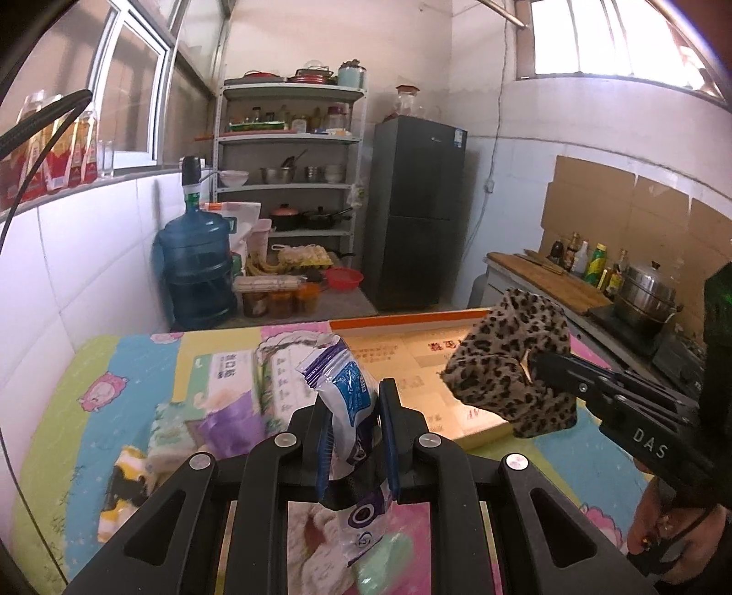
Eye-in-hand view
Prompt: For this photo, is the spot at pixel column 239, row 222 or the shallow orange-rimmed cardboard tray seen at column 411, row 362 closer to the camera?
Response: The shallow orange-rimmed cardboard tray seen at column 411, row 362.

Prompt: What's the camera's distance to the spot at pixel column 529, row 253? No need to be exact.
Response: 1.3 metres.

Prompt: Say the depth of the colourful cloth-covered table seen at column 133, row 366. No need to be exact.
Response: 0.3 metres.

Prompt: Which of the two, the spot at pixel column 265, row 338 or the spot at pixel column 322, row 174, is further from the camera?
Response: The spot at pixel column 322, row 174.

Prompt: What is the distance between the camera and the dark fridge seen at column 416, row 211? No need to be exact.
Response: 1.9 metres.

